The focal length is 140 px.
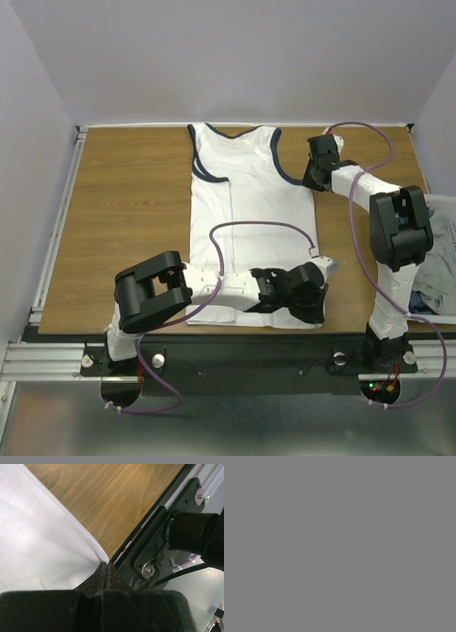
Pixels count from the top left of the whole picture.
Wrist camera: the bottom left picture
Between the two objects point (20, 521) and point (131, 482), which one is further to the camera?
point (131, 482)

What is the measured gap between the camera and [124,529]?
18.9cm

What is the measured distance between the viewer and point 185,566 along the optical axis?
300mm

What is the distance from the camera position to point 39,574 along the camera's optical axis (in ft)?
0.466

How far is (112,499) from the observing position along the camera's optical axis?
0.550 feet

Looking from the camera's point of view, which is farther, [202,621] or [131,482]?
[202,621]

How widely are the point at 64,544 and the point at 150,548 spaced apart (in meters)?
0.133

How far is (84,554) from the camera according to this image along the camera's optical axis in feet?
0.533

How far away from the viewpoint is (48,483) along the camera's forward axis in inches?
5.00

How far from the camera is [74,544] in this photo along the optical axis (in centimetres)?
15.3

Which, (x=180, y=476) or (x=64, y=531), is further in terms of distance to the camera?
(x=180, y=476)

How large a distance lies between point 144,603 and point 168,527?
8.13 inches

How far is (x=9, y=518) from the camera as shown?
0.117m

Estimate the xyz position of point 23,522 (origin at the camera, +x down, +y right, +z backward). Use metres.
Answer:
(-0.025, -0.082, -0.124)

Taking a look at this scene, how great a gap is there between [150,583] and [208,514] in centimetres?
13.4

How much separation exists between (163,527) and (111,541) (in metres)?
0.095

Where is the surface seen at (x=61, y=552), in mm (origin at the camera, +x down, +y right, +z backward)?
(3, -56, -147)
